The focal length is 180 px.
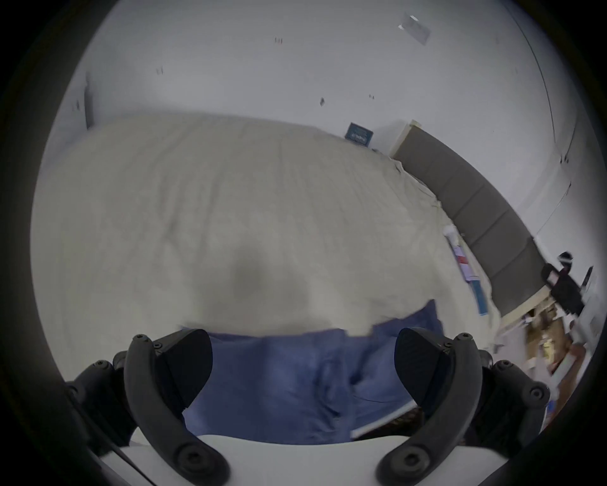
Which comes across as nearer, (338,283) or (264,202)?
(338,283)

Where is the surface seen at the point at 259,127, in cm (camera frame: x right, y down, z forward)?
(-19.8, -51.8, 67.6)

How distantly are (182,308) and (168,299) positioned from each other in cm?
2.6

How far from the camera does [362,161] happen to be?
2.429 feet

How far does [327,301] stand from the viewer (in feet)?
0.915

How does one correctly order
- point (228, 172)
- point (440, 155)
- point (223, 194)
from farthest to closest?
point (440, 155), point (228, 172), point (223, 194)

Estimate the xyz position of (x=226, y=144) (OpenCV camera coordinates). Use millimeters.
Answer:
(-248, -318, 487)

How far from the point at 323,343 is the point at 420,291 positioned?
287 mm

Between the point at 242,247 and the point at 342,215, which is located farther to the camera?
the point at 342,215

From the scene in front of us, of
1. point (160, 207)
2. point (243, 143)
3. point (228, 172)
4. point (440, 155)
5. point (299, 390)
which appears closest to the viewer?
point (299, 390)

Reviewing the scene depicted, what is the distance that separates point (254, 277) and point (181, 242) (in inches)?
5.41

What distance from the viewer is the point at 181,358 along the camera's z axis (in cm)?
5.5

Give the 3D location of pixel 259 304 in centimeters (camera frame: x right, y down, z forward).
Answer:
(-6.4, 8.8, 24.2)

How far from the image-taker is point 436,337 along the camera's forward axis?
0.060 meters

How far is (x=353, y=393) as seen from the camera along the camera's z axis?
0.186 metres

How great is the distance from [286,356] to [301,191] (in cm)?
36.0

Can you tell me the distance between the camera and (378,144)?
105.6 centimetres

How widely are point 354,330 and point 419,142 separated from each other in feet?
3.630

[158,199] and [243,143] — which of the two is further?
[243,143]

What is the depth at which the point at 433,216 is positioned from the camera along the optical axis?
24.76 inches

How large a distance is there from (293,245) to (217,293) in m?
0.157

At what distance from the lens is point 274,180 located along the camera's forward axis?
1.404ft

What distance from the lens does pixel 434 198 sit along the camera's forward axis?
2.317 feet
